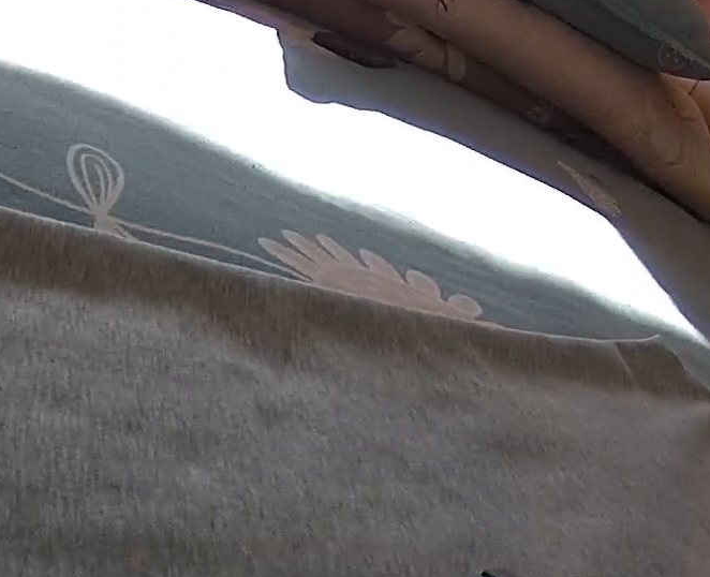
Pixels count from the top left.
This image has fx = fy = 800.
- Which one's nearer, pixel (143, 180) or pixel (562, 267)?
- pixel (143, 180)
- Less than 120 millimetres from the camera: is that where pixel (452, 570) is? (yes/no)
- no
- Taking depth into account, what's the distance between pixel (670, 105) and pixel (372, 121), in mm?
- 757 millimetres
